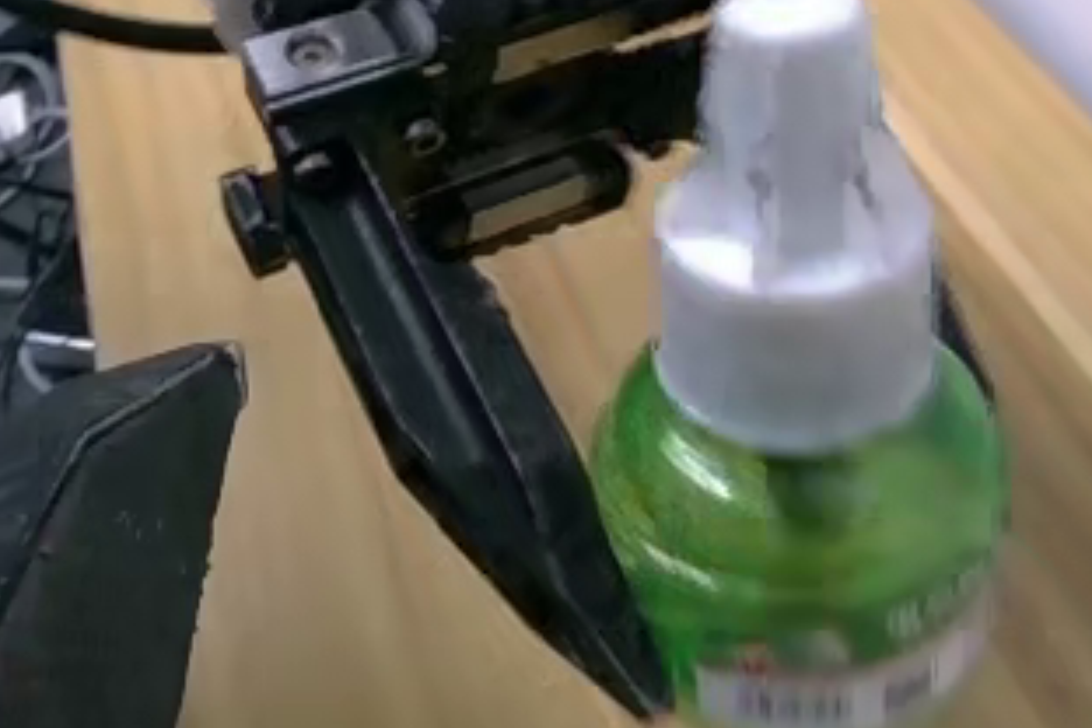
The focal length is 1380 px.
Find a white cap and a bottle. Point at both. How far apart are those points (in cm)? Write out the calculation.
White cap: pixel (796, 229), depth ≈ 12.5 cm
Bottle: pixel (764, 428), depth ≈ 13.4 cm
Offset in the image plane ≈ 1.9 cm
Depth offset = 13.4 - 12.5 = 0.9 cm
Distance = √(offset in the image plane² + depth offset²) = √(1.9² + 0.9²) = 2.1 cm
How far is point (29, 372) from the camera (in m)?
1.142
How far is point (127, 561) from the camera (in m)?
0.079
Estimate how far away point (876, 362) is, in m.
0.129
